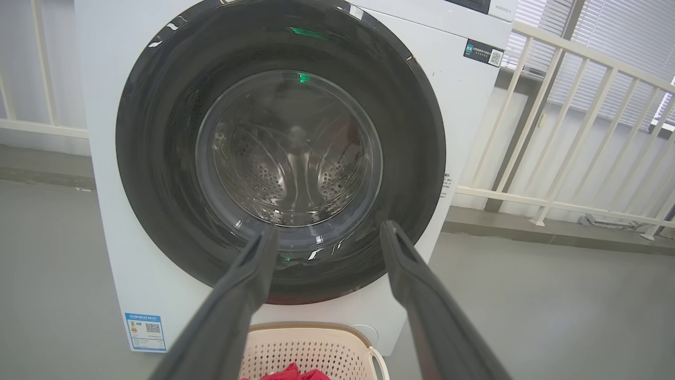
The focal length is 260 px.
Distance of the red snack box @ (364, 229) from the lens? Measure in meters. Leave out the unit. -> not in the image
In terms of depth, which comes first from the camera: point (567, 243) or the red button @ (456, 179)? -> can't see any red button
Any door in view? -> yes
